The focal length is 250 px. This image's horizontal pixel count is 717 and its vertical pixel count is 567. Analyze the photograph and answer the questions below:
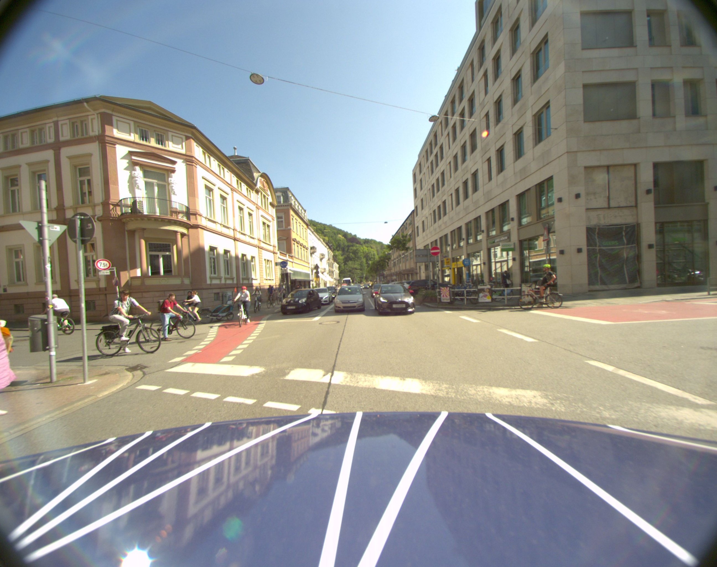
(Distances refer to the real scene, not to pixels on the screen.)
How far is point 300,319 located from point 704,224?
82.1 ft

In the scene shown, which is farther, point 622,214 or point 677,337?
point 622,214

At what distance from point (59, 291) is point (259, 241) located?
48.7 feet

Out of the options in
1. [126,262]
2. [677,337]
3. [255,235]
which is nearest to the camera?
[677,337]

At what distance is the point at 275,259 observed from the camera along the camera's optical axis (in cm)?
3145

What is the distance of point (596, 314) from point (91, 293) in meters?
24.5

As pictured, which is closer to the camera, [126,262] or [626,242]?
[126,262]

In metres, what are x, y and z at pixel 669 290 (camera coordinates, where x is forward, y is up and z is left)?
(14.39, -0.22, -17.68)

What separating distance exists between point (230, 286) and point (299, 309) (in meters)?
9.34

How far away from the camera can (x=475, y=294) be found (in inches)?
554

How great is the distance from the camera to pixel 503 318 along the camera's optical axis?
33.3 ft

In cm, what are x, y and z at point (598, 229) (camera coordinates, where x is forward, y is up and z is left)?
(1556, 353, -1474)

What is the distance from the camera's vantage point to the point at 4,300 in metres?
15.2

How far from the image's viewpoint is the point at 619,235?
1561 centimetres

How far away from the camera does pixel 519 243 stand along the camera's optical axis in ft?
66.9

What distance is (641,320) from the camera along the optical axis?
26.6ft

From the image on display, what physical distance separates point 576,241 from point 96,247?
91.4 feet

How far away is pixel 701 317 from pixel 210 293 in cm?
2317

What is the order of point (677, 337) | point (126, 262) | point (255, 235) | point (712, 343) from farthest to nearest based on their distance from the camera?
point (255, 235), point (126, 262), point (677, 337), point (712, 343)

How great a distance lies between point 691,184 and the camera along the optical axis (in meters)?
15.4

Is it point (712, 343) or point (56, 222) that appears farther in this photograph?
point (56, 222)

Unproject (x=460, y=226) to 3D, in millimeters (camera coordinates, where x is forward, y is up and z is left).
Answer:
(32632, 7695, -12980)

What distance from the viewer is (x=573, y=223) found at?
603 inches
